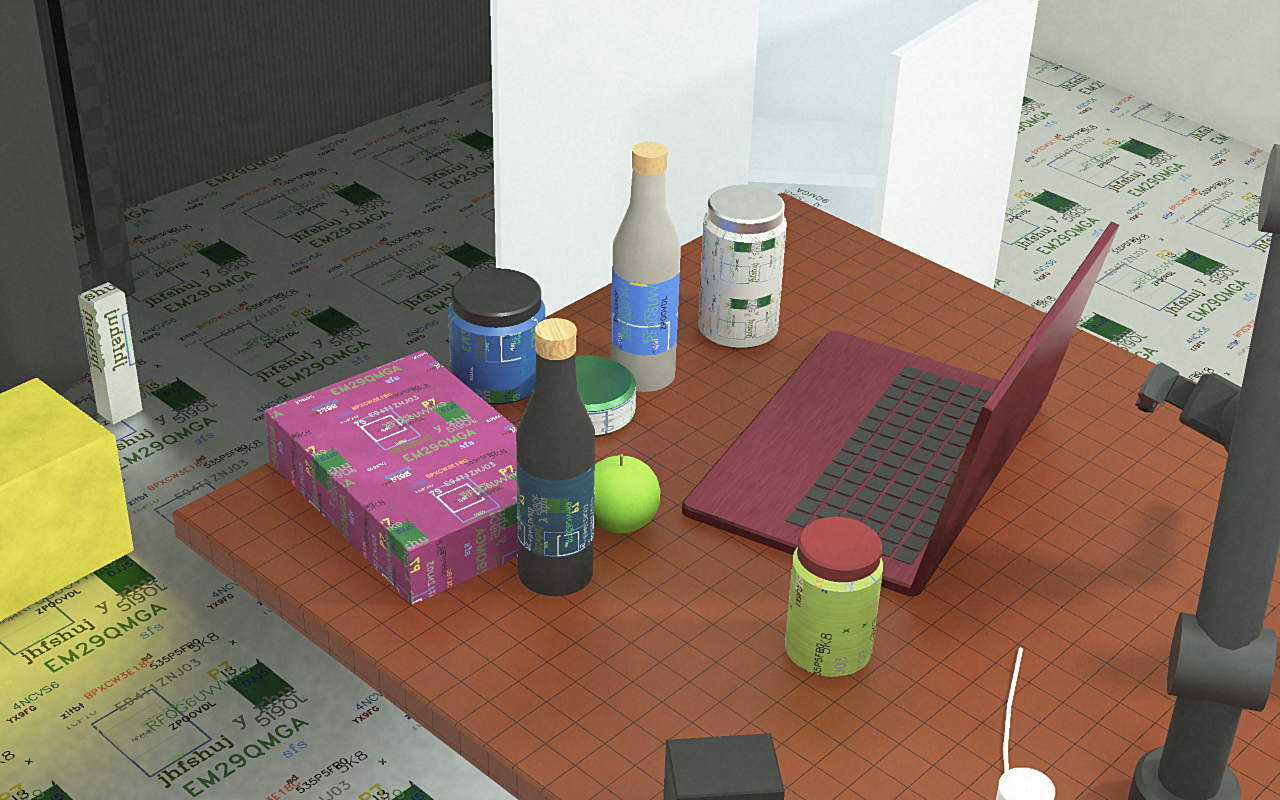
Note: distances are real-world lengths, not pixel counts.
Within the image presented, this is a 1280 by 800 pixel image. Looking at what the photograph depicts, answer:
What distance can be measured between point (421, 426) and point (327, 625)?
20.2cm

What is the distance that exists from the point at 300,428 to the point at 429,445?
11.0cm

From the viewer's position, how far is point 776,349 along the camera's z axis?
1794 mm

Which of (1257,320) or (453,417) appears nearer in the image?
(1257,320)

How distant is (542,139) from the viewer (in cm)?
246.9

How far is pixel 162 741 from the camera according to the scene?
8.092 ft

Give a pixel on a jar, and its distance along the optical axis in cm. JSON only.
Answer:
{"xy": [742, 266], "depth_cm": 173.4}

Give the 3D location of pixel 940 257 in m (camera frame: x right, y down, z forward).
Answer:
(0.377, -0.179, 2.387)

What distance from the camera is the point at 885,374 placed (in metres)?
1.743

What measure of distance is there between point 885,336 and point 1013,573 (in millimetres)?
352

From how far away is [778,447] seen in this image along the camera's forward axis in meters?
1.647

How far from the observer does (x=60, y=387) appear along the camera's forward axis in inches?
121.08

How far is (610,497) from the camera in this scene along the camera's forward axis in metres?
1.527

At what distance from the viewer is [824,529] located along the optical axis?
140.2 cm

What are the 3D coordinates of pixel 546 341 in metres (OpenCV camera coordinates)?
(-0.068, -0.042, 1.380)

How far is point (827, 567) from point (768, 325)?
0.455 m

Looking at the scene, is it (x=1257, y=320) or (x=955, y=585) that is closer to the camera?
(x=1257, y=320)

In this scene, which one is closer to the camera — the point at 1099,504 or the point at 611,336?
the point at 1099,504
